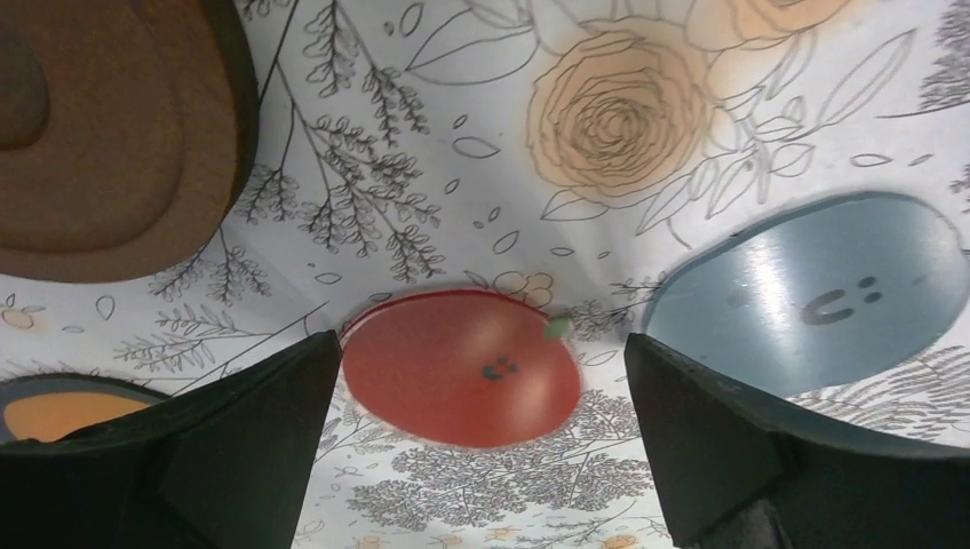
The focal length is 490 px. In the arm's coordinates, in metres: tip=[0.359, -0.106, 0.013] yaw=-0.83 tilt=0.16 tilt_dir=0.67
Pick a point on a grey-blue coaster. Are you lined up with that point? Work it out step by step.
Grey-blue coaster: pixel (829, 292)
Spot straight below the gripper: (480, 337)
Offset right in the picture ≈ 0.098 m
Offset up in the picture ≈ 0.020 m
Picture right, in the arm's axes = (cos(yaw), sin(yaw)) = (cos(-0.83), sin(-0.83)) = (0.675, -0.738)
Picture up, in the arm's axes = (-sin(yaw), cos(yaw)) = (0.738, 0.675)
Move = offset right * picture right + offset up * picture up = 0.098 * (0.675, -0.738) + 0.020 * (0.738, 0.675) = (0.081, -0.059) m
Target = tip + move = (0.359, -0.106) + (0.081, -0.059) = (0.440, -0.165) m
Length of the move = sqrt(0.081^2 + (-0.059)^2) = 0.100 m
Lined up (within 0.02 m)? 0.100 >= 0.02, so no
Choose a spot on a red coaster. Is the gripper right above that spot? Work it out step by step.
Red coaster: pixel (455, 372)
Spot straight below the gripper: (480, 337)
Offset right in the picture ≈ -0.008 m
Offset up in the picture ≈ -0.017 m
Picture right, in the arm's axes = (cos(yaw), sin(yaw)) = (cos(-0.83), sin(-0.83)) = (0.675, -0.738)
Picture up, in the arm's axes = (-sin(yaw), cos(yaw)) = (0.738, 0.675)
Move = offset right * picture right + offset up * picture up = -0.008 * (0.675, -0.738) + (-0.017) * (0.738, 0.675) = (-0.018, -0.006) m
Target = tip + move = (0.359, -0.106) + (-0.018, -0.006) = (0.341, -0.112) m
Length of the move = sqrt((-0.018)^2 + (-0.006)^2) = 0.019 m
Lined up (within 0.02 m)? 0.019 < 0.02, so yes
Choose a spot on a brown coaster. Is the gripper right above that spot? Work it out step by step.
Brown coaster: pixel (129, 125)
Spot straight below the gripper: (480, 337)
Offset right in the picture ≈ -0.068 m
Offset up in the picture ≈ 0.073 m
Picture right, in the arm's axes = (cos(yaw), sin(yaw)) = (cos(-0.83), sin(-0.83)) = (0.675, -0.738)
Picture up, in the arm's axes = (-sin(yaw), cos(yaw)) = (0.738, 0.675)
Move = offset right * picture right + offset up * picture up = -0.068 * (0.675, -0.738) + 0.073 * (0.738, 0.675) = (0.008, 0.099) m
Target = tip + move = (0.359, -0.106) + (0.008, 0.099) = (0.367, -0.007) m
Length of the move = sqrt(0.008^2 + 0.099^2) = 0.099 m
Lined up (within 0.02 m)? 0.099 >= 0.02, so no
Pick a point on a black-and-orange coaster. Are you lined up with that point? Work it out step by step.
Black-and-orange coaster: pixel (52, 403)
Spot straight below the gripper: (480, 337)
Offset right in the picture ≈ -0.153 m
Offset up in the picture ≈ -0.034 m
Picture right, in the arm's axes = (cos(yaw), sin(yaw)) = (cos(-0.83), sin(-0.83)) = (0.675, -0.738)
Picture up, in the arm's axes = (-sin(yaw), cos(yaw)) = (0.738, 0.675)
Move = offset right * picture right + offset up * picture up = -0.153 * (0.675, -0.738) + (-0.034) * (0.738, 0.675) = (-0.128, 0.090) m
Target = tip + move = (0.359, -0.106) + (-0.128, 0.090) = (0.231, -0.016) m
Length of the move = sqrt((-0.128)^2 + 0.090^2) = 0.156 m
Lined up (within 0.02 m)? 0.156 >= 0.02, so no
